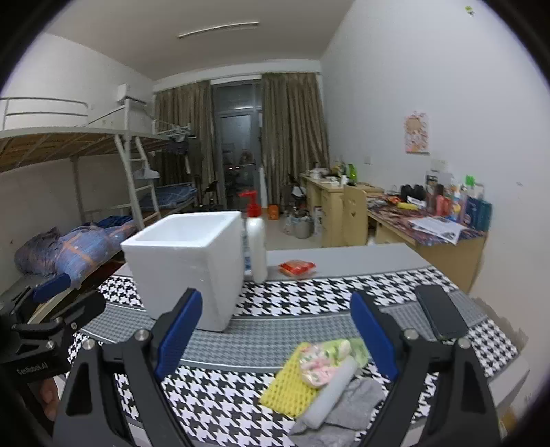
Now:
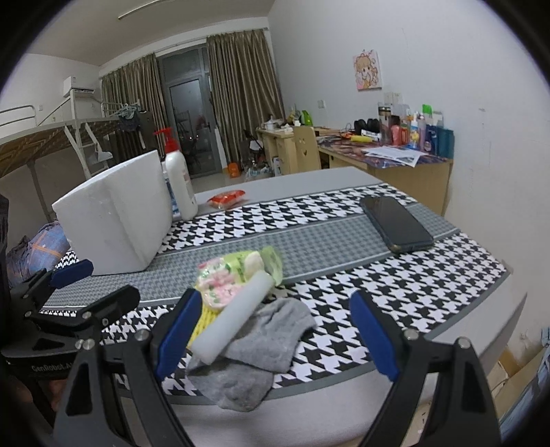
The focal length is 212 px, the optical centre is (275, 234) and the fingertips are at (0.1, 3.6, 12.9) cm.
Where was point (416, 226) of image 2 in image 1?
[456, 315]
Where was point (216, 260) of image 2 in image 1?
[316, 346]
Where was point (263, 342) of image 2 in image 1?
[351, 410]
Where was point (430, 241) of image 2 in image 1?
[466, 330]
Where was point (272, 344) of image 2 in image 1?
[356, 411]
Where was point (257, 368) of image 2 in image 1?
[346, 428]
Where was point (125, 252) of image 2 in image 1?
[209, 315]
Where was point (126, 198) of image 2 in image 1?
[218, 266]
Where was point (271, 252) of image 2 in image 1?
[360, 343]
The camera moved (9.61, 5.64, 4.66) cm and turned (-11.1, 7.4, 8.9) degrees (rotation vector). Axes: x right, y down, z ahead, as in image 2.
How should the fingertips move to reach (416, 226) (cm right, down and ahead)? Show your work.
Same point in image 1: (456, 315)
Lens distortion: too large to triangulate
Depth ≈ 26.3 cm
Right of the camera ≈ 21.0 cm
Down from the camera ≈ -1.2 cm
Offset = (right, down, depth) − fingertips = (21.0, -1.2, 26.3) − (0.1, 3.6, 12.9) = (20.9, -4.8, 13.4) cm
If I closed now, would that point be between the fingertips? no
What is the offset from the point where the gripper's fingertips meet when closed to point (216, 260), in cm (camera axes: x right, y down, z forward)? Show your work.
Same point in image 1: (316, 346)
Lens distortion: too large to triangulate
Depth ≈ 20.6 cm
Right of the camera ≈ -5.9 cm
Down from the camera ≈ 2.6 cm
Offset = (right, down, depth) − fingertips = (-5.9, 2.6, 20.6) − (0.1, 3.6, 12.9) = (-6.0, -1.0, 7.7) cm
If I closed now, would that point be between the fingertips? no
